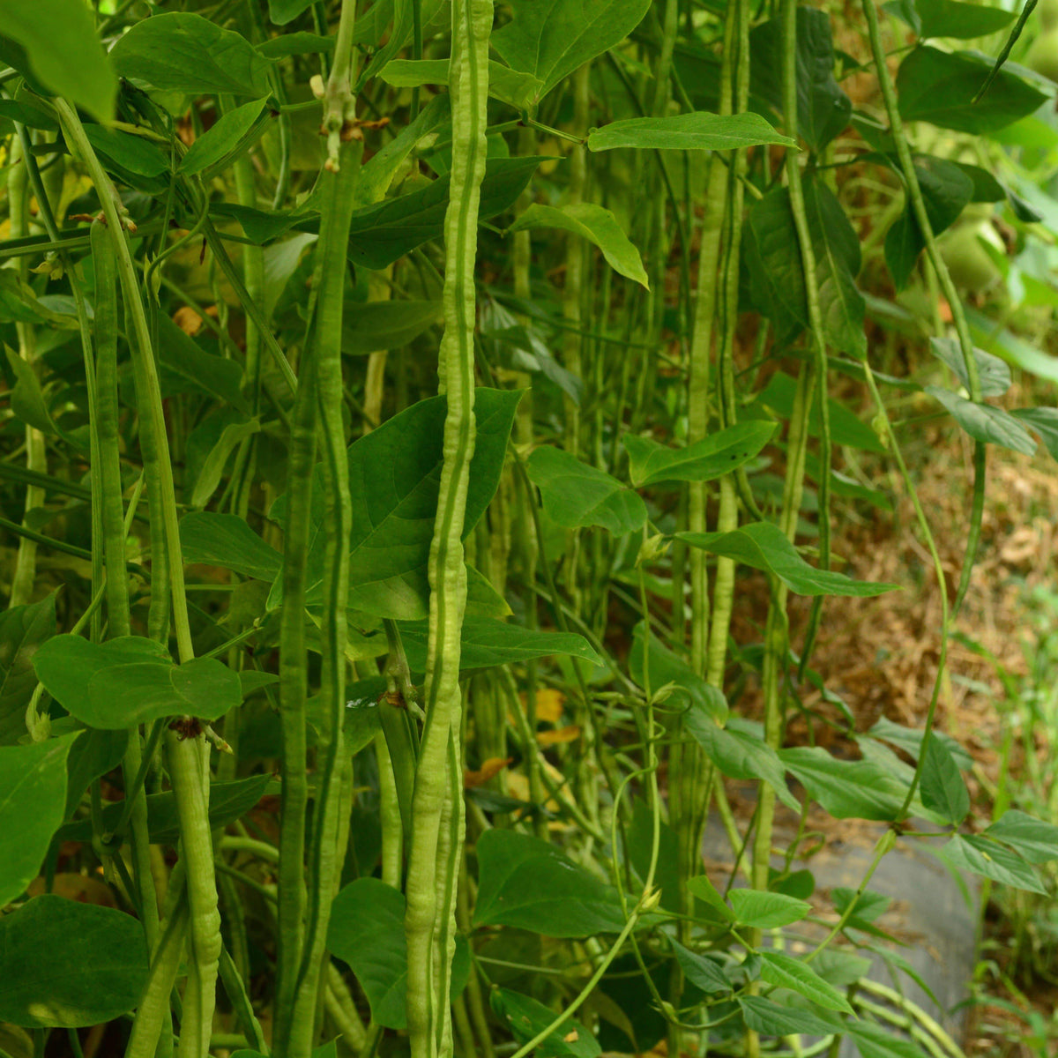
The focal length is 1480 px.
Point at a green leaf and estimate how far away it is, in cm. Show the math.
Pixel: (406, 502)
Edge pixels: (314, 604), (486, 391)
Size in pixels = sqrt((486 - 314)^2 + (604 - 391)^2) = 274 px
Physical size: about 12.2 cm
Depth = focal length * physical size / size in pixels = 1480 * 12.2 / 274 = 65.9 cm
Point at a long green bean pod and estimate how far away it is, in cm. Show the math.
Pixel: (295, 700)
Edge pixels: (279, 1039), (306, 356)
Size in pixels = sqrt((306 - 279)^2 + (1039 - 356)^2) = 684 px
Physical size: about 28.9 cm
Depth = focal length * physical size / size in pixels = 1480 * 28.9 / 684 = 62.5 cm
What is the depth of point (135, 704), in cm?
58.6
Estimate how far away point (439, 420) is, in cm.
65.6
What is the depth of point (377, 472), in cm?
65.9
